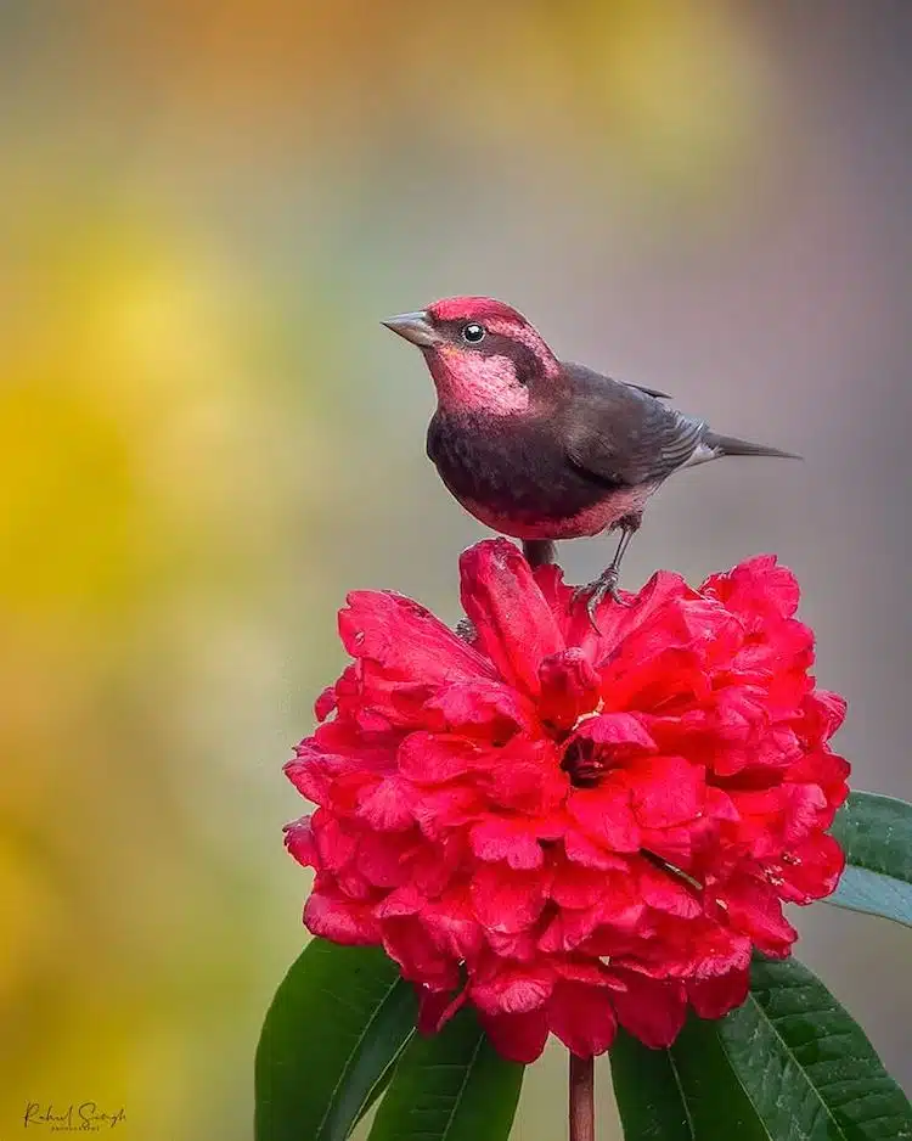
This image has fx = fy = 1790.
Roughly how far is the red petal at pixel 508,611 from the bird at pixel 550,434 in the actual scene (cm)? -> About 7.9 centimeters.
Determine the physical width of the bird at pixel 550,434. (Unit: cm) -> About 6.0 centimeters.
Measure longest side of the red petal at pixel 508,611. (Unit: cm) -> About 4.6 centimeters.
